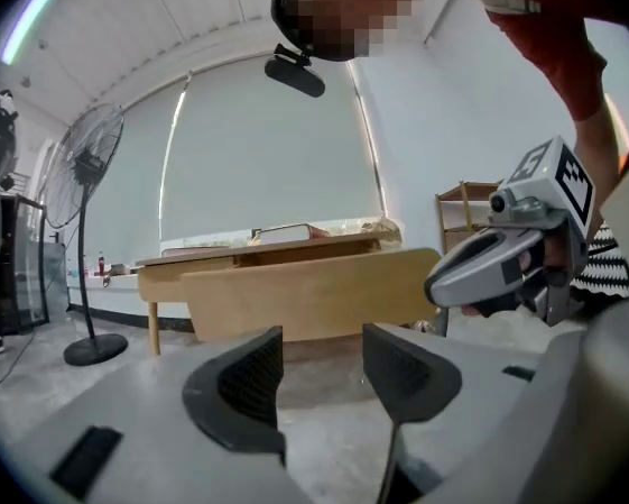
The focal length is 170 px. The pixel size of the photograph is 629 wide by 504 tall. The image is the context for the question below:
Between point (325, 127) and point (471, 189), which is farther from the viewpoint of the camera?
point (325, 127)

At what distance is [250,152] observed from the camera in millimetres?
1085

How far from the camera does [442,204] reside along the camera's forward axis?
955 mm

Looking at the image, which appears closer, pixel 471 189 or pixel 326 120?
pixel 471 189

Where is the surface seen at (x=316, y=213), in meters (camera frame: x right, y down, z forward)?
(0.015, -0.259, 1.128)

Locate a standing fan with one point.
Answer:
(83, 262)

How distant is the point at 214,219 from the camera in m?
1.110

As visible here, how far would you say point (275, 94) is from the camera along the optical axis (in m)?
1.054

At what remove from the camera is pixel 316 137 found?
1.090 m

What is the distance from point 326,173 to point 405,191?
0.542 m

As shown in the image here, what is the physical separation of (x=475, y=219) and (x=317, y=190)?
121.2cm

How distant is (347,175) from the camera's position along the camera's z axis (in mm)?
1115

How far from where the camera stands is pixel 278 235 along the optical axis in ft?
1.542

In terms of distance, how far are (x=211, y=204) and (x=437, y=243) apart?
1614 mm

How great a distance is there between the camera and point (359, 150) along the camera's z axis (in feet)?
3.625

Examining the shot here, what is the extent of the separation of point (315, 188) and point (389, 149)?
556mm

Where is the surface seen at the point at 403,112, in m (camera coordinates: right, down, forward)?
(0.633, -0.997, 0.908)
